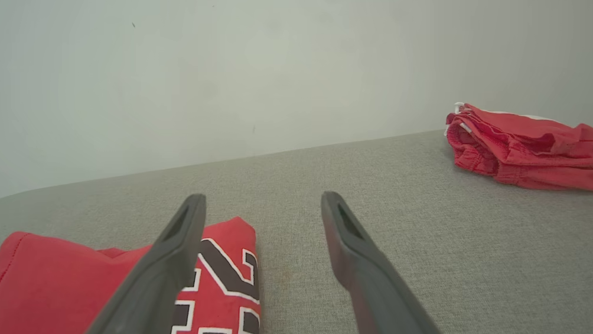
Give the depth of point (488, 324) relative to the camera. 17.6 centimeters.
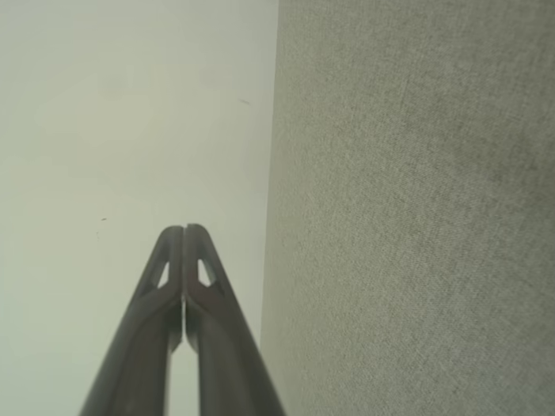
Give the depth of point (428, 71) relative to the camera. 18.6 centimeters.
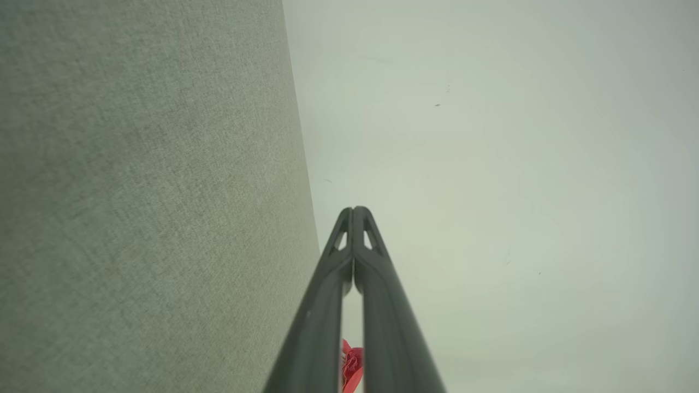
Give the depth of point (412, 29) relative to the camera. 41.3 centimeters.
